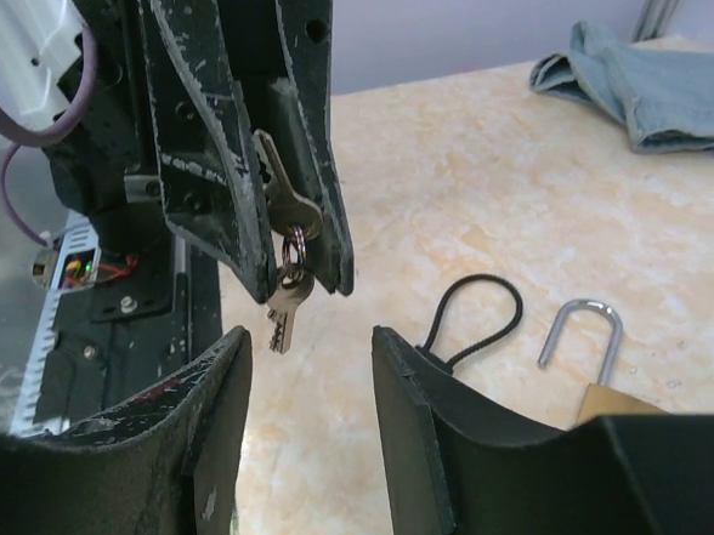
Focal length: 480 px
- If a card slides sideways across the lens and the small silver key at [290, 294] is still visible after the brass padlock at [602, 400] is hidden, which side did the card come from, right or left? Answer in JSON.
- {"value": "right"}
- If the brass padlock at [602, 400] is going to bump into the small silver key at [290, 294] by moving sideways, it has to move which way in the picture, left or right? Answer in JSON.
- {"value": "left"}
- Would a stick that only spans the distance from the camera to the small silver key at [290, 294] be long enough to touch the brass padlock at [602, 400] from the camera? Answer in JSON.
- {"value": "no"}
